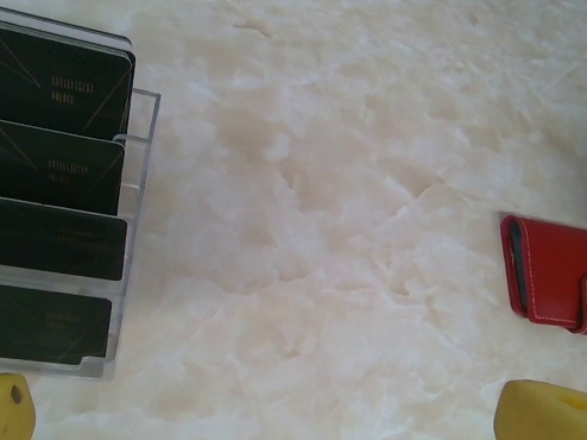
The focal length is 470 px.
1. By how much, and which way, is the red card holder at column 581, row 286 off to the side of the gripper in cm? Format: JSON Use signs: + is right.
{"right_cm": 22}
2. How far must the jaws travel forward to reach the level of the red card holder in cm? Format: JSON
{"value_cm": 20}
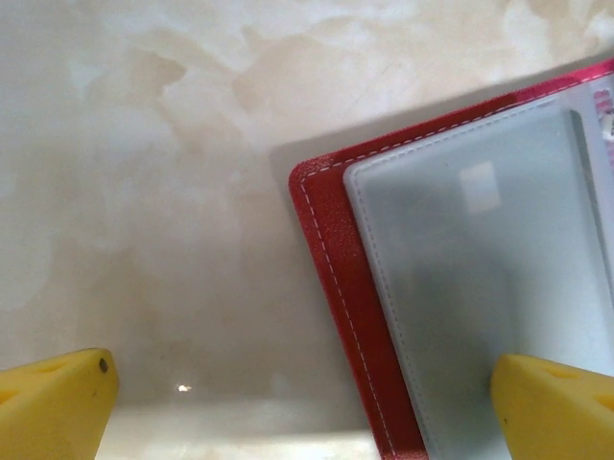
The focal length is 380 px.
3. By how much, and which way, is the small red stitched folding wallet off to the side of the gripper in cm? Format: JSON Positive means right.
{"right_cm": 4}
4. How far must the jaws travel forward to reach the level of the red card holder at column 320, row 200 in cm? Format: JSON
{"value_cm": 2}
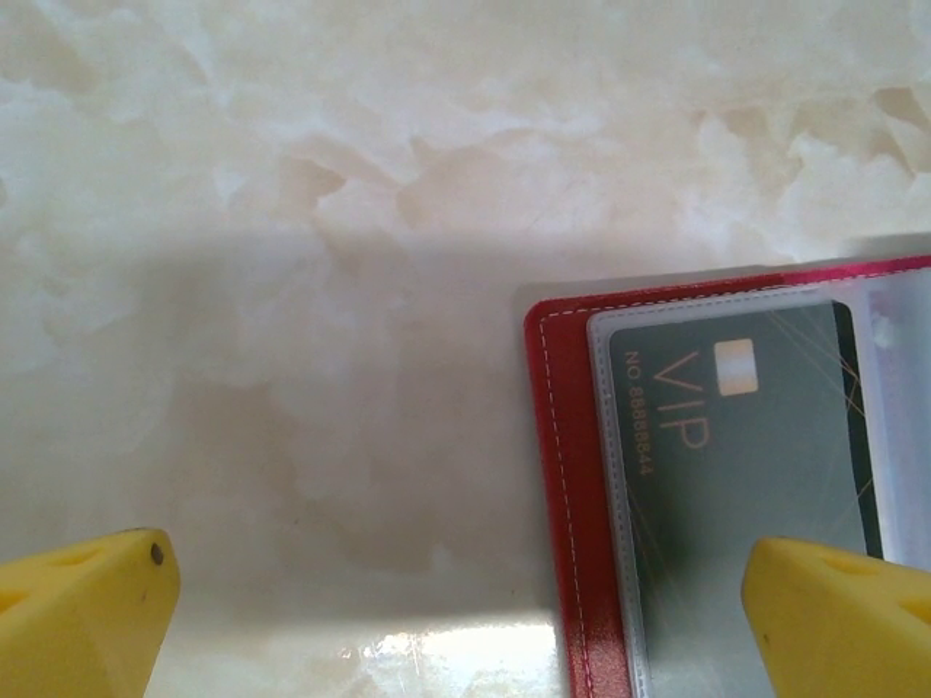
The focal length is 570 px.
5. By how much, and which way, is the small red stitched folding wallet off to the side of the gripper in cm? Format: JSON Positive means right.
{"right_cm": 5}
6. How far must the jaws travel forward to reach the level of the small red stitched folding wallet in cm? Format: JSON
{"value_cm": 3}
